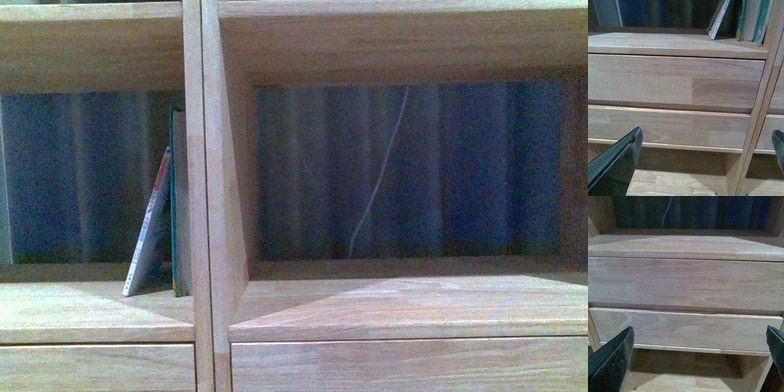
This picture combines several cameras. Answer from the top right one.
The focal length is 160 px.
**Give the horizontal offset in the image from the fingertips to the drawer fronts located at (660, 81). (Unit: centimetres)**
left: 9.0

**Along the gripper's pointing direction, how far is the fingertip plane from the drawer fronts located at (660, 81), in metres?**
0.304

